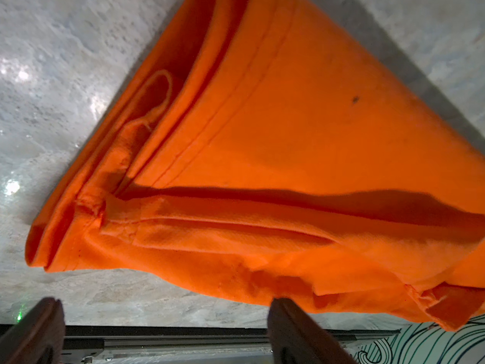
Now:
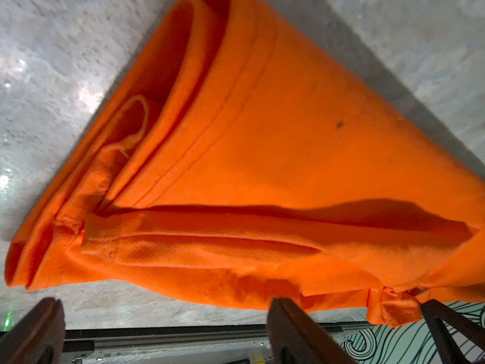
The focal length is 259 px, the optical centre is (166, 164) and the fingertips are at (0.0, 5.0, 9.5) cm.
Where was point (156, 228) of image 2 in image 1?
[173, 213]
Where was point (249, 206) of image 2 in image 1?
[265, 189]
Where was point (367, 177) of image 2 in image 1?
[382, 161]
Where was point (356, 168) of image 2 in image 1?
[371, 150]
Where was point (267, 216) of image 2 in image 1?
[282, 204]
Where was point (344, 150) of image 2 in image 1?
[360, 127]
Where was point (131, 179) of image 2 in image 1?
[153, 154]
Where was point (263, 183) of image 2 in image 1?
[279, 163]
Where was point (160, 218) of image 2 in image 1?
[178, 202]
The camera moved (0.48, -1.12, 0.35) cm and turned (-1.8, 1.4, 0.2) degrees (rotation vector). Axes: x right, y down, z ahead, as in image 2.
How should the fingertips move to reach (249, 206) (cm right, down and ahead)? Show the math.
Same point in image 1: (265, 189)
Lens distortion: small
Without the rotation = (265, 189) rotated by (1.8, -1.4, -0.2) degrees = (258, 180)
Disparity in y = 180 - 206 = -26 px
Pixels from centre = 180 - 164 = 16 px
Depth = (focal length × move down - pixels from centre × move ahead) / disparity = (259 × (-1.12) - 16 × 0.35) / (-26) = (-290.08 - 5.6) / (-26) = -295.68 / (-26) = 11.4 cm
Right of the camera ≈ 3.7 cm
Down from the camera ≈ 1.7 cm
From the fingertips = (right, down, depth) - fingertips = (3.7, 1.7, 11.4) - (0.0, 5.0, 9.5) = (3.7, -3.3, 1.9) cm
If I closed now, would that point be between the fingertips? no
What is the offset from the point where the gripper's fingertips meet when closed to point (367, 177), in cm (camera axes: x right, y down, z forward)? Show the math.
Same point in image 1: (382, 161)
Lens distortion: small
Without the rotation = (382, 161) rotated by (1.8, -1.4, -0.2) degrees = (372, 152)
Disparity in y = 152 - 177 = -25 px
Pixels from centre = 152 - 164 = -12 px
Depth = (focal length × move down - pixels from centre × move ahead) / disparity = (259 × (-1.12) - (-12) × 0.35) / (-25) = (-290.08 - (-4.2)) / (-25) = -285.88 / (-25) = 11.4 cm
Right of the camera = (x - centre x) × depth / focal length = (367 - 166) × 11.4 / 259 = 8.8 cm
Down from the camera = (y - centre y) × depth / focal length = (177 - 164) × 11.4 / 259 = 0.6 cm
From the fingertips = (right, down, depth) - fingertips = (8.8, 0.6, 11.4) - (0.0, 5.0, 9.5) = (8.8, -4.4, 1.9) cm
If I closed now, would that point be between the fingertips? no
